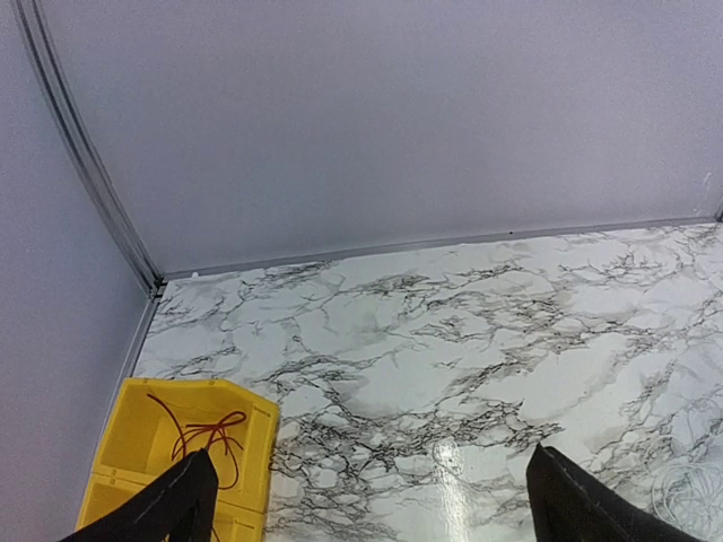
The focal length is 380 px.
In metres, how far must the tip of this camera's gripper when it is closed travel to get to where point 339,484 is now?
0.29

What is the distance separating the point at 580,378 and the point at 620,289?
181 millimetres

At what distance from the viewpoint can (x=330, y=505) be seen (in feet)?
1.08

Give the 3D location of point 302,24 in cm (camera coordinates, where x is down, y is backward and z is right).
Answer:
(-30.8, -38.8, -8.0)

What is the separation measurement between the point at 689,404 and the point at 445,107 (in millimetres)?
496

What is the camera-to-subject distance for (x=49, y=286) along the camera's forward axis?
1.288 ft

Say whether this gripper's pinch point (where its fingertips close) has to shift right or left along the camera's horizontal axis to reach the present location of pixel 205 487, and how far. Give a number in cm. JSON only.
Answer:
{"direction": "left", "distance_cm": 4.5}

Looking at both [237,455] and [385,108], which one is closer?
[237,455]

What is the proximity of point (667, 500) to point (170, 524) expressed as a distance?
44.0cm

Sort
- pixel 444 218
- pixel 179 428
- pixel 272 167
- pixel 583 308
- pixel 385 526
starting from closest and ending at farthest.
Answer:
pixel 385 526 < pixel 179 428 < pixel 583 308 < pixel 272 167 < pixel 444 218

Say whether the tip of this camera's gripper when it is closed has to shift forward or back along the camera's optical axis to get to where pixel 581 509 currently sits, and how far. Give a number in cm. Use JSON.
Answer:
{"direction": "back", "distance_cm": 3.0}

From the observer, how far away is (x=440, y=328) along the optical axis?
47.5 cm

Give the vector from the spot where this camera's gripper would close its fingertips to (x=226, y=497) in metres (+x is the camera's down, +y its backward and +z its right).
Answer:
(0.142, -0.193, -0.128)

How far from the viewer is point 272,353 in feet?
1.56

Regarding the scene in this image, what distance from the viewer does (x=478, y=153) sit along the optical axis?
516 mm

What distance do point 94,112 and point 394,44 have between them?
1.445 feet

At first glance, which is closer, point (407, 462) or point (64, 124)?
point (407, 462)

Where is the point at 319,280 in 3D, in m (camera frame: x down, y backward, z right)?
(0.003, -0.563, -0.073)

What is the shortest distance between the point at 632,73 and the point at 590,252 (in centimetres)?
29.2

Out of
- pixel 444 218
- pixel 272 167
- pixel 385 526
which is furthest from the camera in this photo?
pixel 444 218

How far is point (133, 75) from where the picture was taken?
0.40 m

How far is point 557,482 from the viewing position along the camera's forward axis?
7.5 centimetres

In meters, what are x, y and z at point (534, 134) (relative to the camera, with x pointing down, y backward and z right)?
(-0.210, -0.495, 0.243)

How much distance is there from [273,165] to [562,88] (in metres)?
0.43

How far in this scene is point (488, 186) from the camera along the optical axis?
554 millimetres

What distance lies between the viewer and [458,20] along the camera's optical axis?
38.9cm

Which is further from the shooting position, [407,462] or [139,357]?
[139,357]
